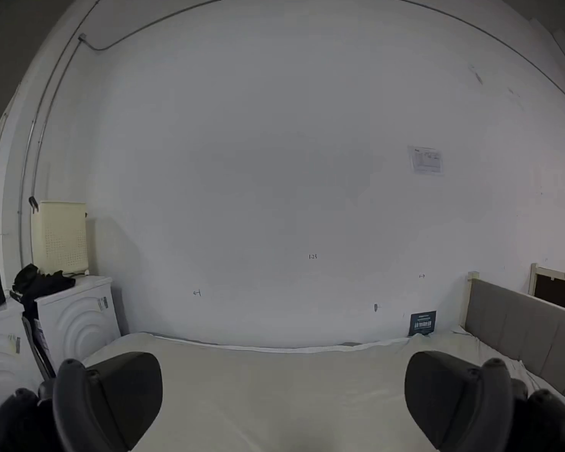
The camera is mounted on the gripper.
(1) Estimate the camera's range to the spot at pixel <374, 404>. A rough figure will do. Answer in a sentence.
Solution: I'd estimate 51 centimeters.
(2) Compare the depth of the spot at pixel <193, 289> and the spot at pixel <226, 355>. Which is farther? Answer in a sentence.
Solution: The more distant is the spot at pixel <193, 289>.
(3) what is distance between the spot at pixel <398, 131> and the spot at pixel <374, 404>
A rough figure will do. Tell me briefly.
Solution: ~129 centimeters
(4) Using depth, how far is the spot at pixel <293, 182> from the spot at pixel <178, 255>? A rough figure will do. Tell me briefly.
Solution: Around 78 centimeters, point to point.
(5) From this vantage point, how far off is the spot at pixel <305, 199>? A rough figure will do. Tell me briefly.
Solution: 111 centimeters or so.
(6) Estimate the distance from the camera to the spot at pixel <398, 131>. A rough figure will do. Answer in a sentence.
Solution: That's 104 centimeters.
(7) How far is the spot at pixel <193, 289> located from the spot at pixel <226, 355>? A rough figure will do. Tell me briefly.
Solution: roughly 48 centimeters
